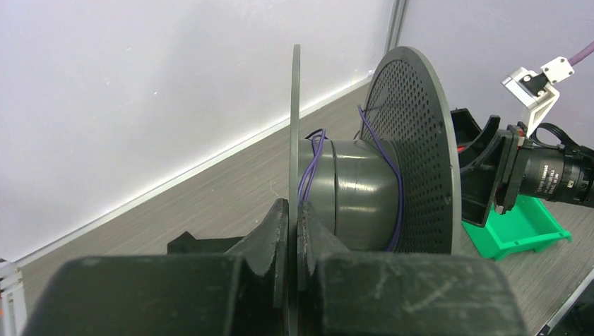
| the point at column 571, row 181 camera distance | 0.307 m |
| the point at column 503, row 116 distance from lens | 0.792 m |
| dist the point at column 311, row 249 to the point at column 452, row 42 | 0.912 m |
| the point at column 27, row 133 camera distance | 0.533 m |
